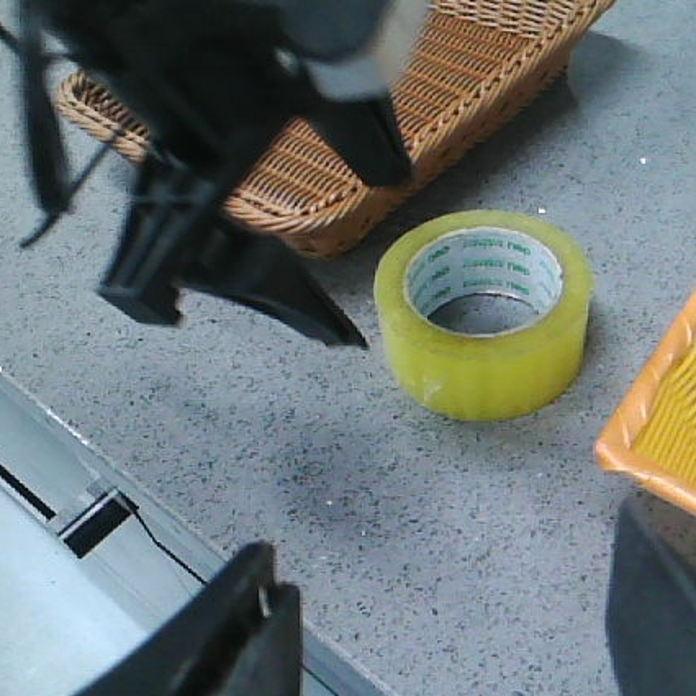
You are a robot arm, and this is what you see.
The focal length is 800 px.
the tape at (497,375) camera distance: 0.385 meters
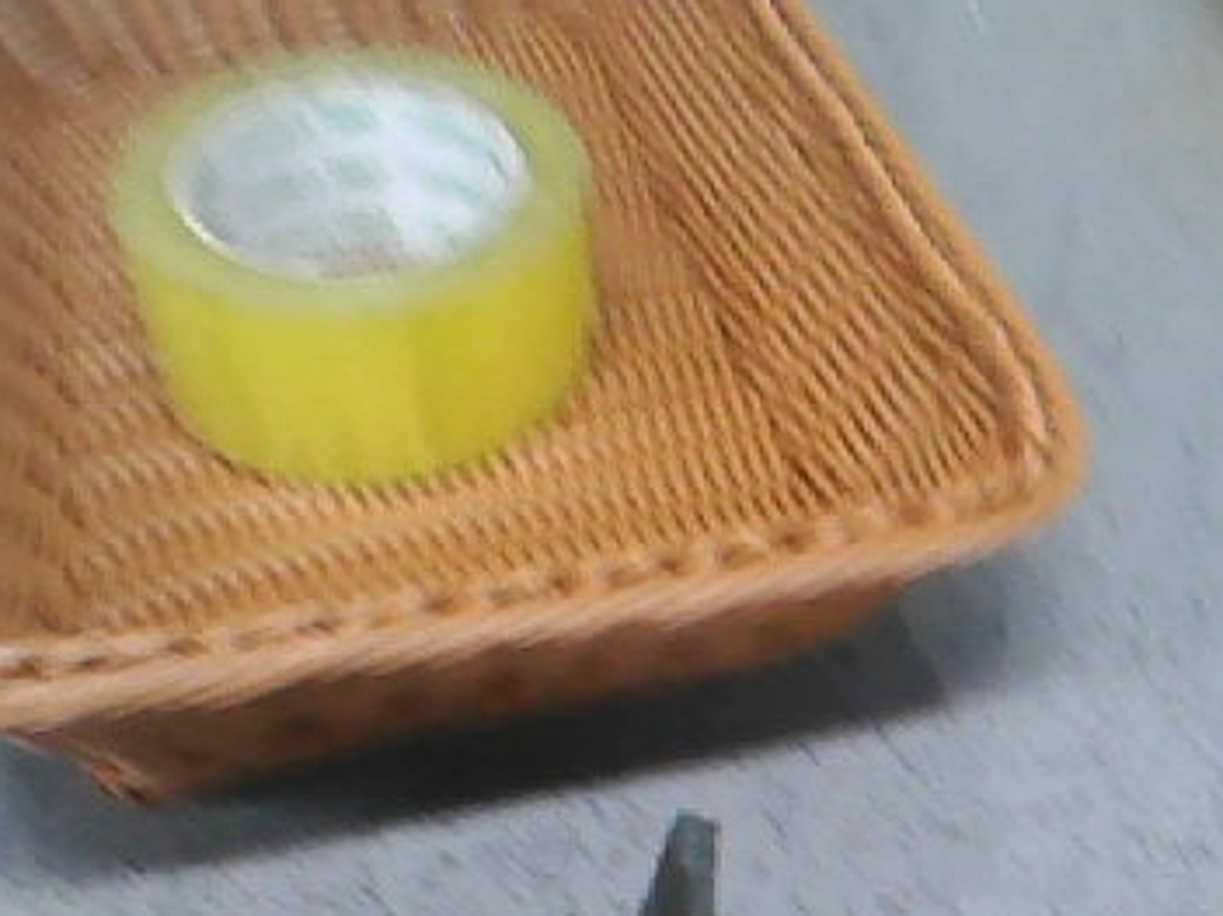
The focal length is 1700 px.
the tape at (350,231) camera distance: 0.452 meters
